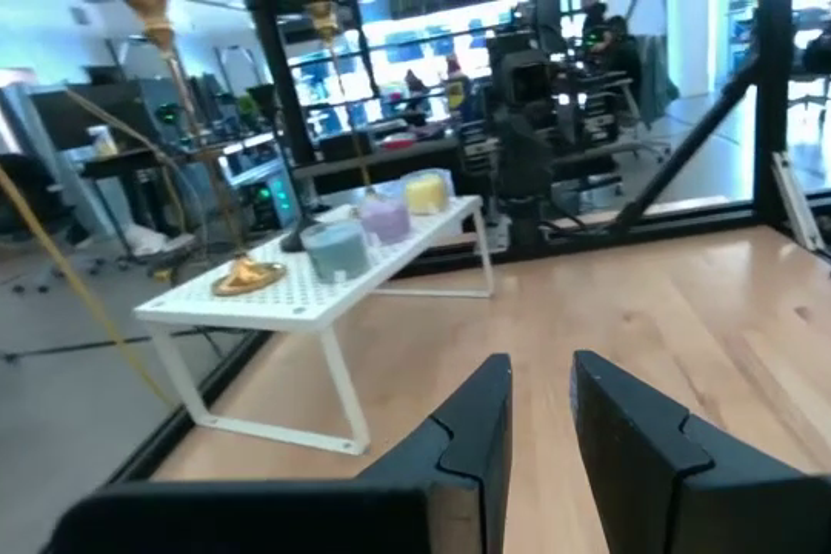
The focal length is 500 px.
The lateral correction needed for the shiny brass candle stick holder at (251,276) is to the left.
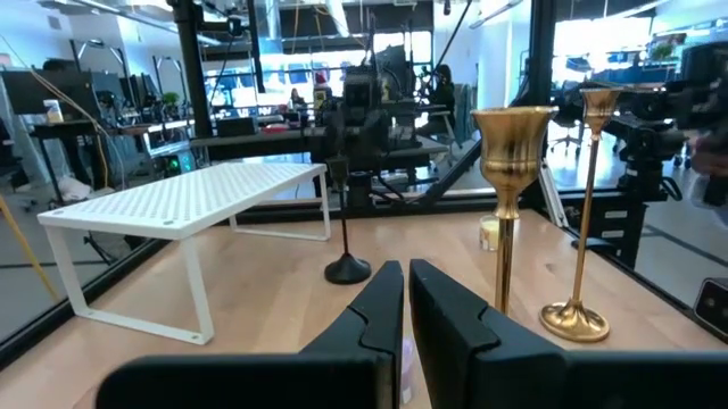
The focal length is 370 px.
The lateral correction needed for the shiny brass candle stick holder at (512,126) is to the right.
